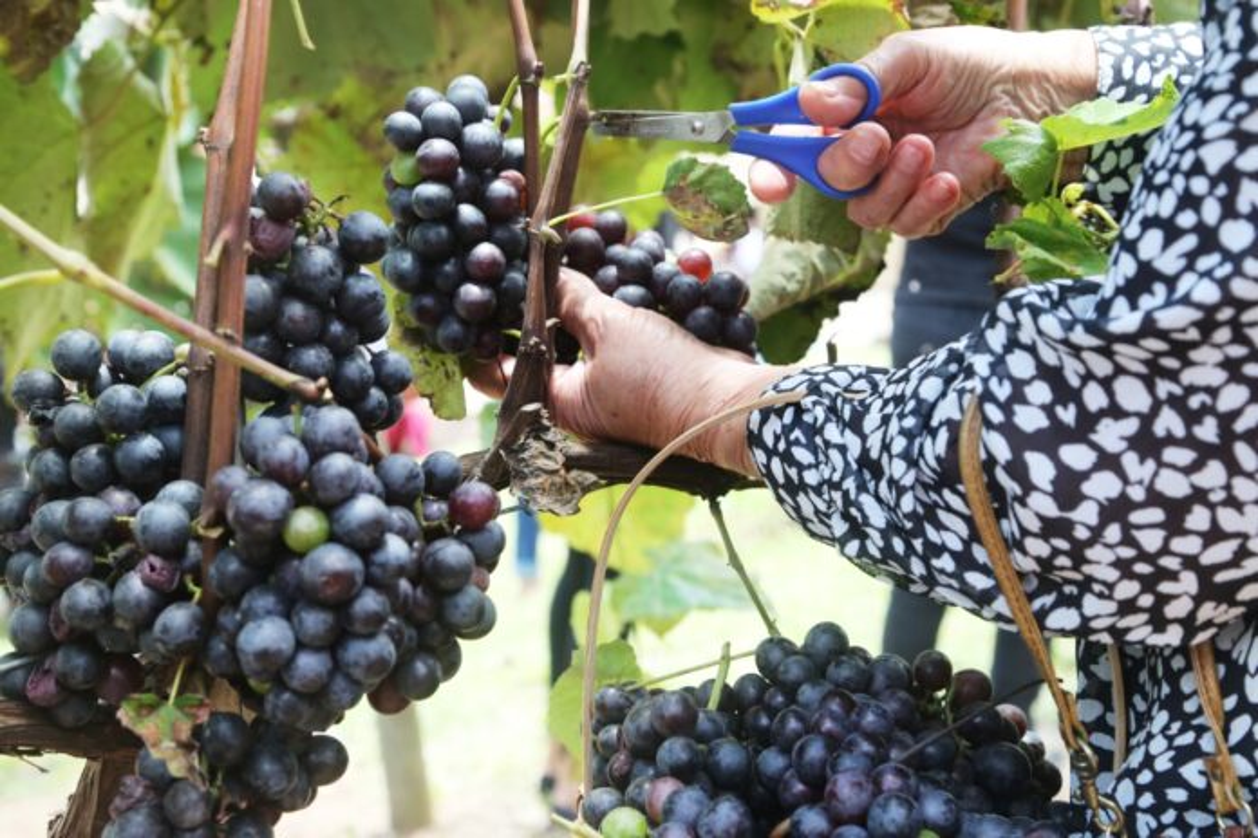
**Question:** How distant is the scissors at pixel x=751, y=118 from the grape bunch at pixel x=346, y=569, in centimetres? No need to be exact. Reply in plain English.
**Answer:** The distance from the grape bunch at pixel x=346, y=569 to the scissors at pixel x=751, y=118 is 34cm.

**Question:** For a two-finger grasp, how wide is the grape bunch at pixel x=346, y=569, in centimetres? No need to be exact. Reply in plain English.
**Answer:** Width-wise, the grape bunch at pixel x=346, y=569 comes in at 11cm.

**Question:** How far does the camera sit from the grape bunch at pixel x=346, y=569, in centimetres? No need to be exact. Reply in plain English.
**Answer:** The grape bunch at pixel x=346, y=569 sits 71cm from the camera.

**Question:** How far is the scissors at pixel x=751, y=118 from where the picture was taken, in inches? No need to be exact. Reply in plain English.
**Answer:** In this image, the depth of the scissors at pixel x=751, y=118 is roughly 38in.

